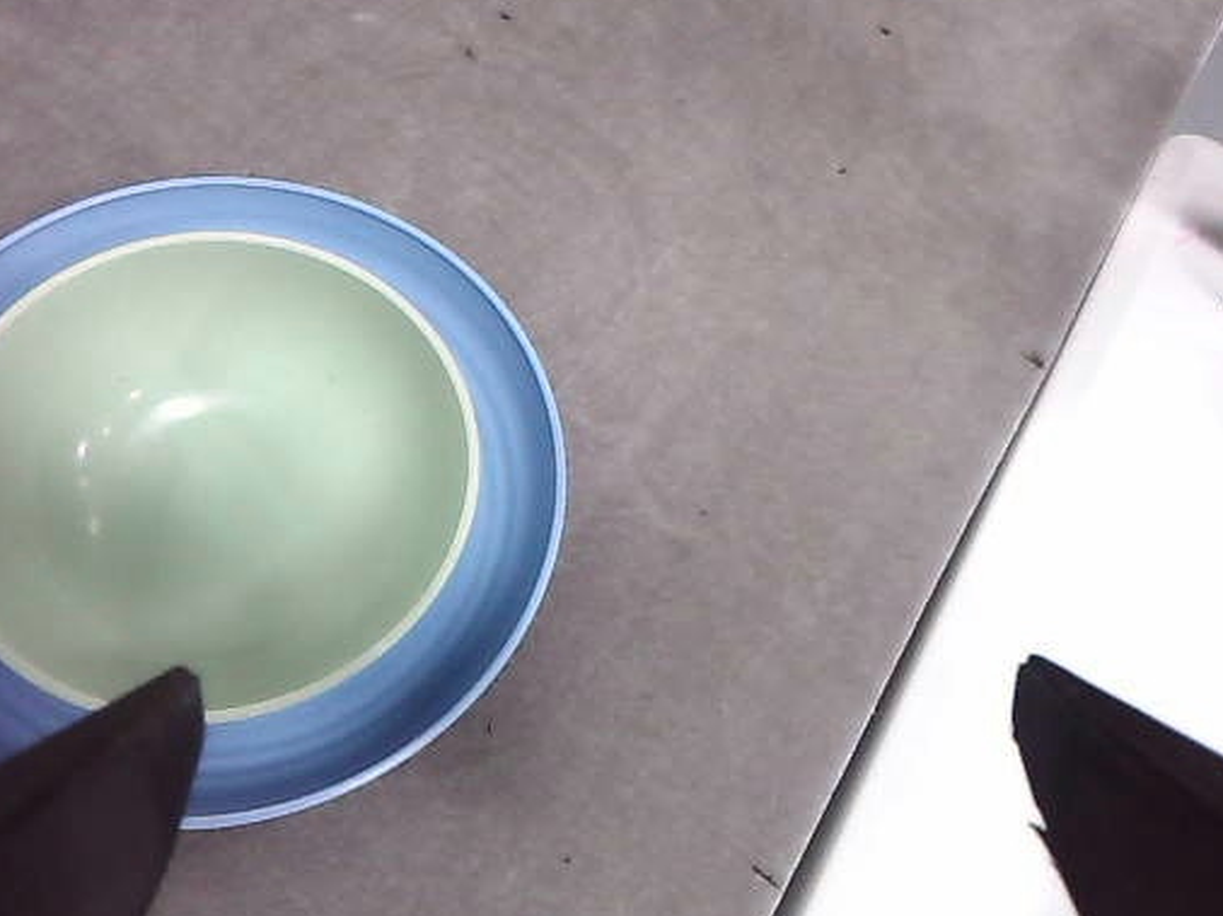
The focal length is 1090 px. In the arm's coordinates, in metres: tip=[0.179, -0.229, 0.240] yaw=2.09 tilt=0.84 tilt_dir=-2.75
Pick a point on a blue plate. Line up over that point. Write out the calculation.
Blue plate: at (274, 764)
Going straight down, the gripper lands at: (509, 878)
Error right in the picture ~ -0.067 m
Error up in the picture ~ 0.027 m
Picture right, in the arm's axes = (cos(yaw), sin(yaw)) = (cos(2.09), sin(2.09)) = (-0.496, 0.868)
Picture up, in the arm's axes = (-sin(yaw), cos(yaw)) = (-0.868, -0.496)
Move = error right * picture right + error up * picture up = -0.067 * (-0.496, 0.868) + 0.027 * (-0.868, -0.496) = (0.010, -0.072) m
New position = tip + move = (0.179, -0.229) + (0.010, -0.072) = (0.189, -0.301) m
Length of the move = sqrt(0.010**2 + (-0.072)**2) = 0.073 m
Lined up already (within 0.02 m)? 0.073 >= 0.02, so no
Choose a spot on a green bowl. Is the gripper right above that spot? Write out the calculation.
Green bowl: at (204, 445)
Going straight down, the gripper lands at: (509, 878)
Error right in the picture ~ -0.102 m
Error up in the picture ~ 0.125 m
Picture right, in the arm's axes = (cos(yaw), sin(yaw)) = (cos(2.09), sin(2.09)) = (-0.496, 0.868)
Picture up, in the arm's axes = (-sin(yaw), cos(yaw)) = (-0.868, -0.496)
Move = error right * picture right + error up * picture up = -0.102 * (-0.496, 0.868) + 0.125 * (-0.868, -0.496) = (-0.058, -0.151) m
New position = tip + move = (0.179, -0.229) + (-0.058, -0.151) = (0.121, -0.380) m
Length of the move = sqrt((-0.058)**2 + (-0.151)**2) = 0.162 m
Lined up (within 0.02 m)? 0.162 >= 0.02, so no
